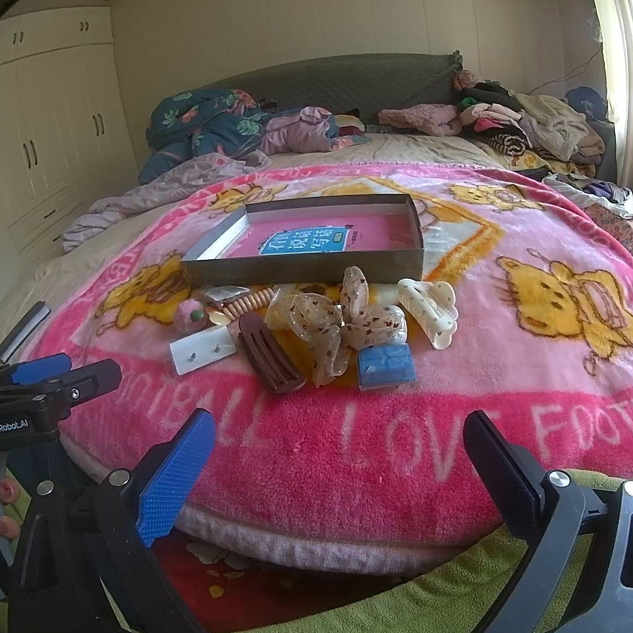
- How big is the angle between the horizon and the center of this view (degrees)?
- 41°
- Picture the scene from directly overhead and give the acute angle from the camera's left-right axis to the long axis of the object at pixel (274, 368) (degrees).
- 57°
